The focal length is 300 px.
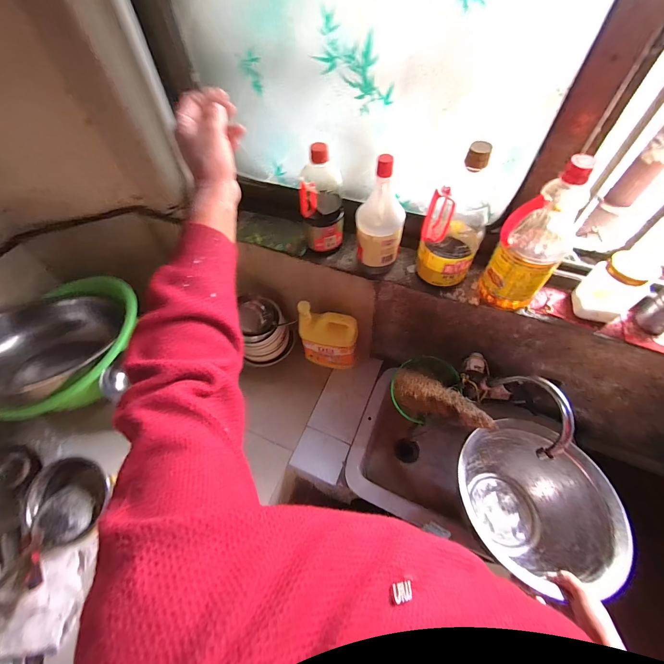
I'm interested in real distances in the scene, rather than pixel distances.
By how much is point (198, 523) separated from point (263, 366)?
2.228ft

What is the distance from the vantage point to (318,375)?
89.4 cm

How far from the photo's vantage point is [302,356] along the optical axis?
89.3 cm

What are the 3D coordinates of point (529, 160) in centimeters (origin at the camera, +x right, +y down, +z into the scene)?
(30.9, -26.9, 47.5)

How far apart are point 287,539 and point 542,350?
0.619 metres

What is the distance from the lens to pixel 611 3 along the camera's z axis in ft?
1.092

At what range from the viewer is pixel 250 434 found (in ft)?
2.663

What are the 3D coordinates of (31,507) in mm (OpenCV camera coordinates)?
(-598, 350, 605)

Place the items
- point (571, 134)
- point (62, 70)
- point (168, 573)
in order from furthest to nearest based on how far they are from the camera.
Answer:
point (62, 70)
point (571, 134)
point (168, 573)

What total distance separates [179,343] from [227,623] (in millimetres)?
244

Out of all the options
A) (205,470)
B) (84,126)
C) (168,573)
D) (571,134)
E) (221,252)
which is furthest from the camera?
(84,126)

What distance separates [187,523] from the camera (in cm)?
18.8

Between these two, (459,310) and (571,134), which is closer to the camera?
(571,134)

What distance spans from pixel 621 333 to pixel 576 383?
0.537 feet

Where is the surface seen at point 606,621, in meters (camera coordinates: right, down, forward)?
(0.393, 0.416, 0.435)

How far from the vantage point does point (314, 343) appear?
761mm

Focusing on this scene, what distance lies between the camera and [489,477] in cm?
70.9

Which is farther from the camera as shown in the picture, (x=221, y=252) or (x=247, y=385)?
(x=247, y=385)

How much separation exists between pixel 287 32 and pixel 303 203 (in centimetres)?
25.1

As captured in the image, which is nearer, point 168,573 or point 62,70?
point 168,573

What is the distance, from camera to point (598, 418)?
2.424 feet

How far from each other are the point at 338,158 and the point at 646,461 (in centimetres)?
103.0

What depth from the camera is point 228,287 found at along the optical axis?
37.1 centimetres
